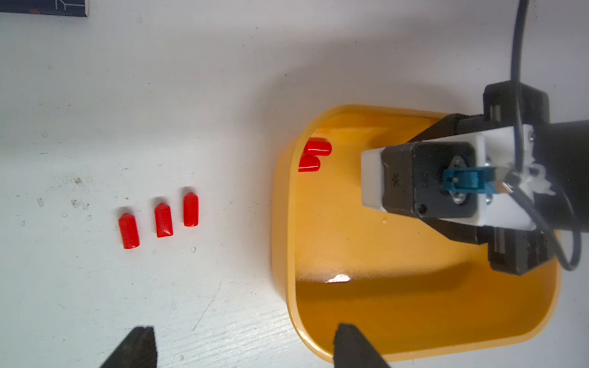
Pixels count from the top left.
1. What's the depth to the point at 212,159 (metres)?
0.243 metres.
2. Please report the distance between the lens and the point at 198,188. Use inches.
9.4 inches.
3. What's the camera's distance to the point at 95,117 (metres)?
0.207 metres.
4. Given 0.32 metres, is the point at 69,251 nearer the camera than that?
Yes.
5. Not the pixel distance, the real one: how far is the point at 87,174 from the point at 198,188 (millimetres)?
81 millimetres.
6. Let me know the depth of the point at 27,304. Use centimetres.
19.2 centimetres.
